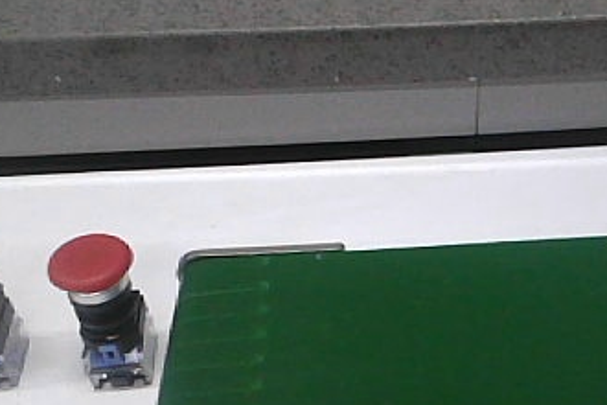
Q: Not the length, the width: how wide is the red button? Give it in mm. Tell me briefly.
A: It measures about 37 mm.
